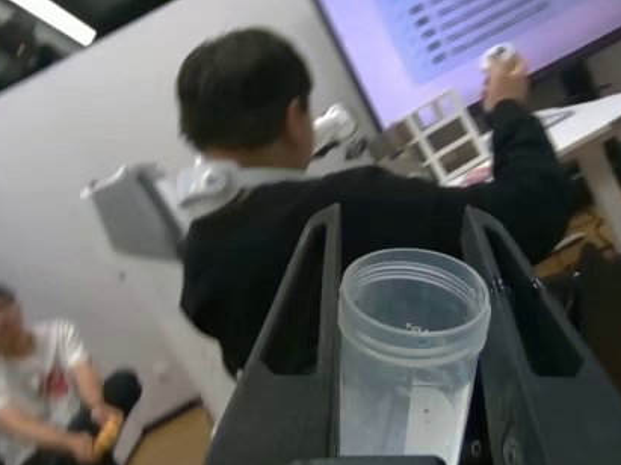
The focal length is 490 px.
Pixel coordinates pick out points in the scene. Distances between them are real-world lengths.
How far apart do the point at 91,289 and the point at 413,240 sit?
9.886ft

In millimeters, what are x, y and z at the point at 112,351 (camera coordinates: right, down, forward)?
(-1256, 763, 3243)

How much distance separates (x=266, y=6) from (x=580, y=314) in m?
2.837

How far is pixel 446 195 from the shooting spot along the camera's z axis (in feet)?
2.032

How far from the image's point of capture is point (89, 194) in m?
1.746

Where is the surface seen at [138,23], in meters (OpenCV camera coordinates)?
(-1.018, -1.251, 3.052)

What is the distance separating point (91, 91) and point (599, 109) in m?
2.779

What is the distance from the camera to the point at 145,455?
2961mm

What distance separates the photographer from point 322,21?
2714mm

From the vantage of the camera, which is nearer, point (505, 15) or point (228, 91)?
point (228, 91)

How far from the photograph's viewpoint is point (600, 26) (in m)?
2.586

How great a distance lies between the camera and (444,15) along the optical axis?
261.5 centimetres

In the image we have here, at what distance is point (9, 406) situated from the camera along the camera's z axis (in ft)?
6.182

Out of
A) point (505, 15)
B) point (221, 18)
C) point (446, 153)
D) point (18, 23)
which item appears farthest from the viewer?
point (18, 23)

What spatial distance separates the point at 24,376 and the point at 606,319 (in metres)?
2.041

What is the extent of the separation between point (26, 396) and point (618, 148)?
10.542 ft

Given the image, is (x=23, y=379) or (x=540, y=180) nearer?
(x=540, y=180)

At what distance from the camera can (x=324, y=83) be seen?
2.989 m

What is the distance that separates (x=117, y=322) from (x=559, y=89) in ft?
10.153

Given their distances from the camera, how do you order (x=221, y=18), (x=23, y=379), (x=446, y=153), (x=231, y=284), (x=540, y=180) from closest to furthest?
(x=540, y=180)
(x=231, y=284)
(x=446, y=153)
(x=23, y=379)
(x=221, y=18)

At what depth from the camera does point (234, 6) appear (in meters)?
3.030

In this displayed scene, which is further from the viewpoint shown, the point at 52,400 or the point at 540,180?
the point at 52,400

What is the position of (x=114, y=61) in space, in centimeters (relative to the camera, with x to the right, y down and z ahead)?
(-116.4, -102.6, 306.7)
